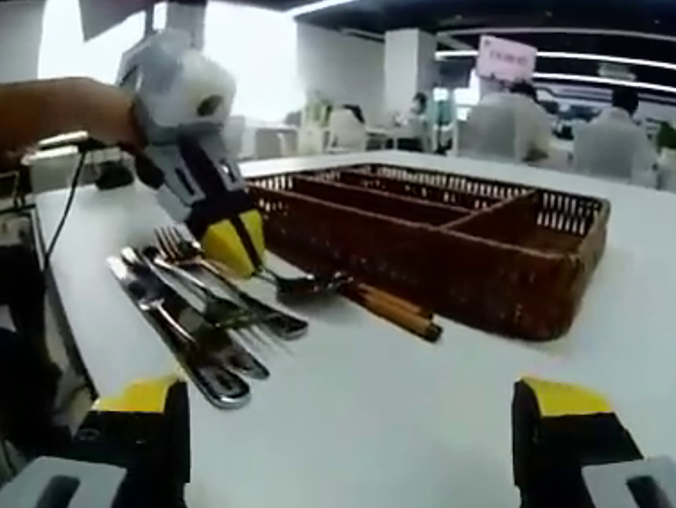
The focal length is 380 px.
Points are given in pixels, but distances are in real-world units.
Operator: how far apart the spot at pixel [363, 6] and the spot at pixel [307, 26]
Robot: 751 mm
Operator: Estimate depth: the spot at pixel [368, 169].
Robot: 548 mm
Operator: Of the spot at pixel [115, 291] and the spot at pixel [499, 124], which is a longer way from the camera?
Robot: The spot at pixel [499, 124]
